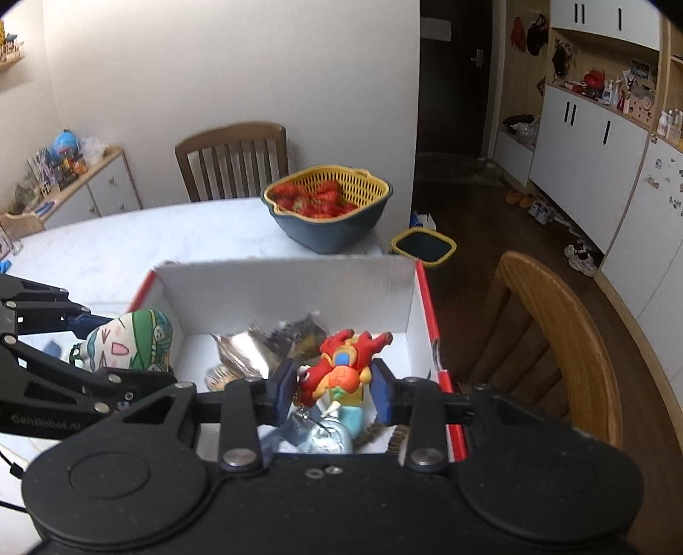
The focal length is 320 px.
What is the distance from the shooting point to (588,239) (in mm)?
1575

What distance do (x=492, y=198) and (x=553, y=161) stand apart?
594 mm

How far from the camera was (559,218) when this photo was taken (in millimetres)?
1870

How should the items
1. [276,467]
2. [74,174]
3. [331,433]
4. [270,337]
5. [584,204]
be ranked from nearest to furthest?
[276,467] < [331,433] < [270,337] < [74,174] < [584,204]

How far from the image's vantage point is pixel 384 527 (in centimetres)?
3.9

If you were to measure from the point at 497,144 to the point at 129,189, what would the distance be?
9.447 ft

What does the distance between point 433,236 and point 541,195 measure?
57.67 inches

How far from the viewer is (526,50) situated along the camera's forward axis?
69.29 inches

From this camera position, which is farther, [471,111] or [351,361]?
[471,111]

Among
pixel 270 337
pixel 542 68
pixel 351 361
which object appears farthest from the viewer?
pixel 542 68

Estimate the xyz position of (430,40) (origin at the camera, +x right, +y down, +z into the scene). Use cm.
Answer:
(79.3, -209.8, 195.9)

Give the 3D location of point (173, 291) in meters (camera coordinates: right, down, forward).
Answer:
(-0.179, 0.000, 0.321)

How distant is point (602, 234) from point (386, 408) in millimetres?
2009

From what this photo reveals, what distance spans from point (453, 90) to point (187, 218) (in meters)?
2.692

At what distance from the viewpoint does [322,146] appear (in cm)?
119.5

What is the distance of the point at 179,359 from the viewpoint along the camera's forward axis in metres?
0.342

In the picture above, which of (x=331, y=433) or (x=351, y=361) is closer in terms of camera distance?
(x=351, y=361)

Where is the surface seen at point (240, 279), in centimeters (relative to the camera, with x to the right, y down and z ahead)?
(-9.6, -1.2, 31.1)

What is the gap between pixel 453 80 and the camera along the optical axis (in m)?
2.200

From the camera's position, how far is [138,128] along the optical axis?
1044 mm

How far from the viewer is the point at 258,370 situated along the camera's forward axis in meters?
0.267

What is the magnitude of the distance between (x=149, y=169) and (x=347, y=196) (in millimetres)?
1148

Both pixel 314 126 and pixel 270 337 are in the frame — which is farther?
pixel 314 126
